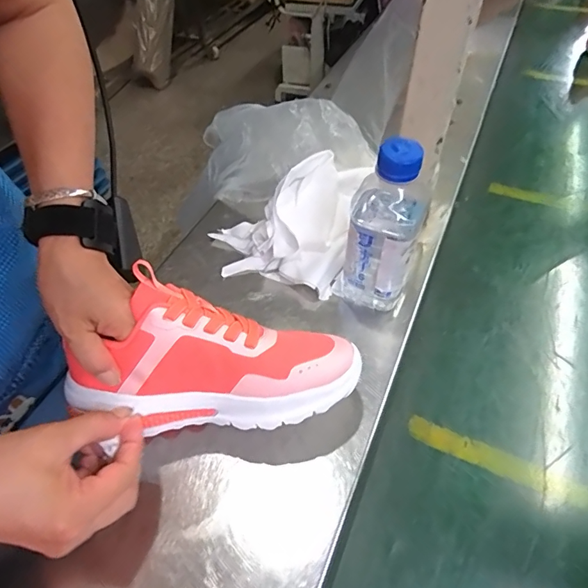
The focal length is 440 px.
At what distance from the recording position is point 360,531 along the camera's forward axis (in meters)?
0.337

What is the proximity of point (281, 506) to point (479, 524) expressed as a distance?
14.6cm

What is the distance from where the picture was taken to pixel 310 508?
0.323 meters

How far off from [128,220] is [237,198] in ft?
0.626

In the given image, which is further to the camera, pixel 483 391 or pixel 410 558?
pixel 483 391

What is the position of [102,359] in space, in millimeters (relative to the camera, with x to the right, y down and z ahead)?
(-130, 44, 295)

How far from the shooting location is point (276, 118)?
0.503 meters

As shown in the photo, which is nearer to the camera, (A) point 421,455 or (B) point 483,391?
(A) point 421,455

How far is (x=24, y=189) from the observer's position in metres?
0.412

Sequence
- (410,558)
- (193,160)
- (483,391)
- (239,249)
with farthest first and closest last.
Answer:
(193,160) → (239,249) → (483,391) → (410,558)

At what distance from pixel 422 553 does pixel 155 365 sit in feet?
0.759

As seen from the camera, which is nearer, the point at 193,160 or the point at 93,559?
the point at 93,559

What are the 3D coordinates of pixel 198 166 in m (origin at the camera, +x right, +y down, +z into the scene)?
(-0.375, -0.500, 1.694)

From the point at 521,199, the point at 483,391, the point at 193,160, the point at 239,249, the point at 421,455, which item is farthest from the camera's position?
the point at 193,160

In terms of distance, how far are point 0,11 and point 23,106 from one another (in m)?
0.060

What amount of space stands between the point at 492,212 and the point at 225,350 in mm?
413

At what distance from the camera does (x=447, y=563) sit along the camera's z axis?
32.6 cm

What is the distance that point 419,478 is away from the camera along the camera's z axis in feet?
1.173

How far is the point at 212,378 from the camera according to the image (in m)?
0.308

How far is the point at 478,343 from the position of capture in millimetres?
428

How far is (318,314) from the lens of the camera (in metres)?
0.441

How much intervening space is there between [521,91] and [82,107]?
0.720 meters

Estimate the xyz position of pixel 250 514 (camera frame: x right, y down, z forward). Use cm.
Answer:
(-3.2, 15.8, 32.6)
